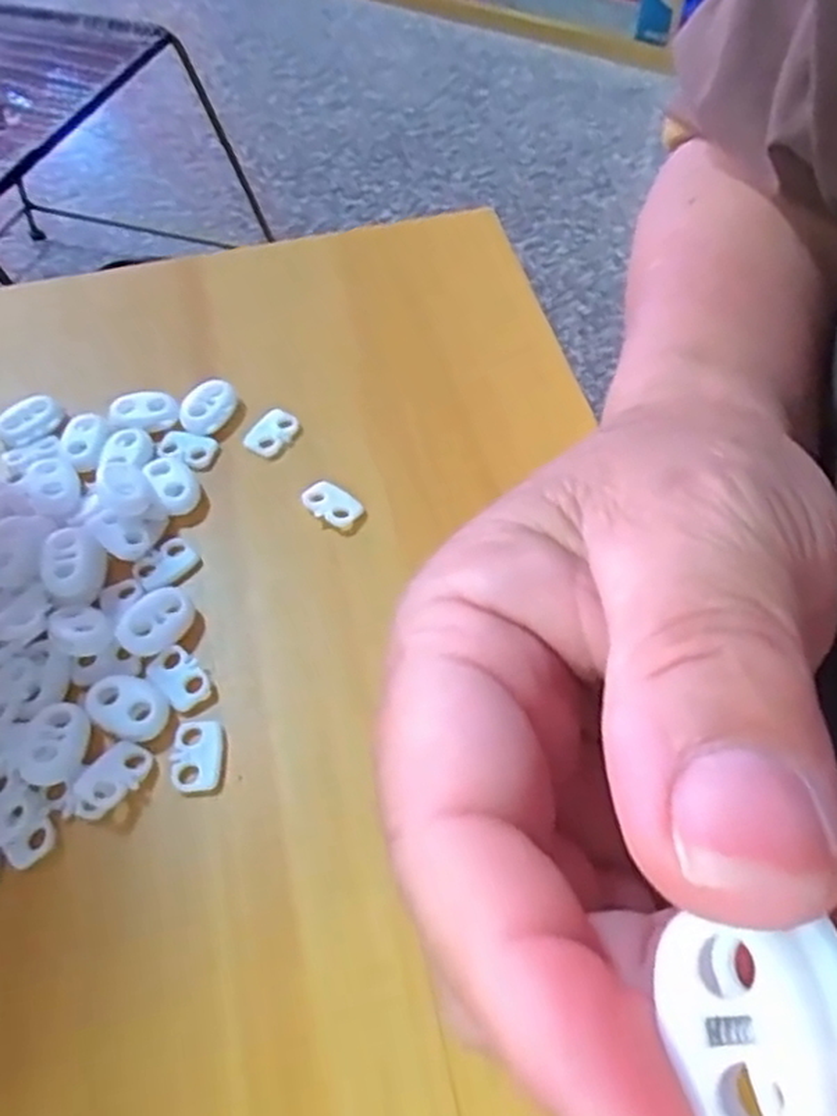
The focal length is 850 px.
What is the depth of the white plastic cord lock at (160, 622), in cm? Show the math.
Edges: (120, 646), (188, 597)
Actual size ≈ 2.3 cm
Size in pixels = sqrt((188 - 120)^2 + (646 - 597)^2) = 84 px
Distance from the camera = focal length * actual size / size in pixels = 850 * 2.3 / 84 = 23.3 cm
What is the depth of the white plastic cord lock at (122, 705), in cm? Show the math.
Edges: (85, 708), (169, 708)
Actual size ≈ 2.2 cm
Size in pixels = 169 - 85 = 84 px
Distance from the camera = focal length * actual size / size in pixels = 850 * 2.2 / 84 = 22.3 cm
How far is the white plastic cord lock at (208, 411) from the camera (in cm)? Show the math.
Edges: (180, 407), (237, 407)
Actual size ≈ 1.9 cm
Size in pixels = 237 - 180 = 57 px
Distance from the camera = focal length * actual size / size in pixels = 850 * 1.9 / 57 = 28.3 cm
